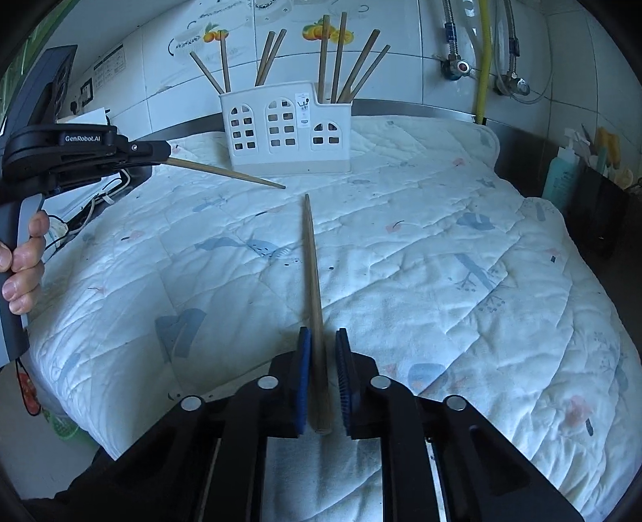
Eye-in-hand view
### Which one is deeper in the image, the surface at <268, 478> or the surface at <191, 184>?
the surface at <191, 184>

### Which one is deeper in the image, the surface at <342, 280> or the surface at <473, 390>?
the surface at <342, 280>

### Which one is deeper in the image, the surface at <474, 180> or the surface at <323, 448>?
the surface at <474, 180>

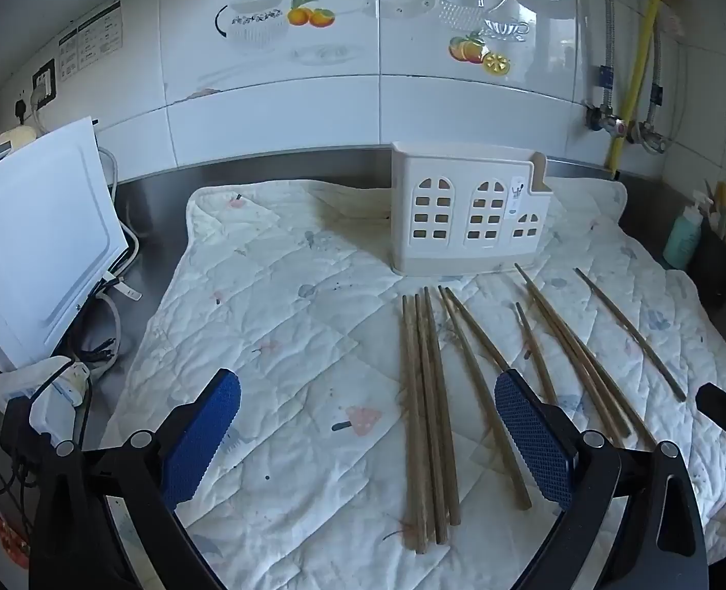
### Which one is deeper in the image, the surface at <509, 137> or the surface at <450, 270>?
the surface at <509, 137>

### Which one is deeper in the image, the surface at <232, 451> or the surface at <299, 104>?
the surface at <299, 104>

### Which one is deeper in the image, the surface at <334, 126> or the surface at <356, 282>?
the surface at <334, 126>

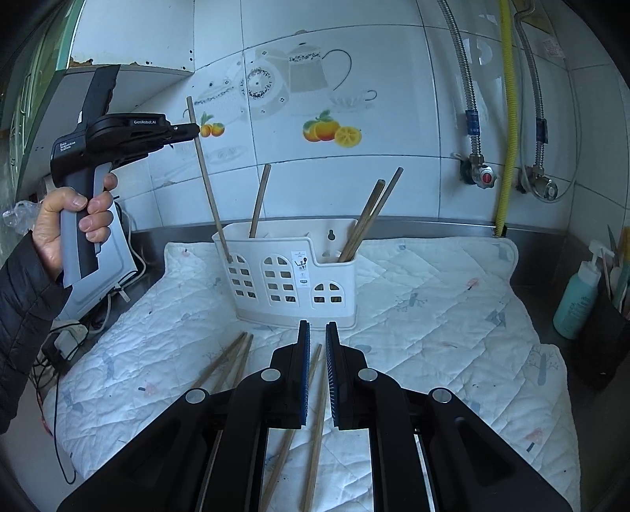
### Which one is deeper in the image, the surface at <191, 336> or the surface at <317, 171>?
the surface at <317, 171>

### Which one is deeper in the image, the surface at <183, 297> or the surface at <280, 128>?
the surface at <183, 297>

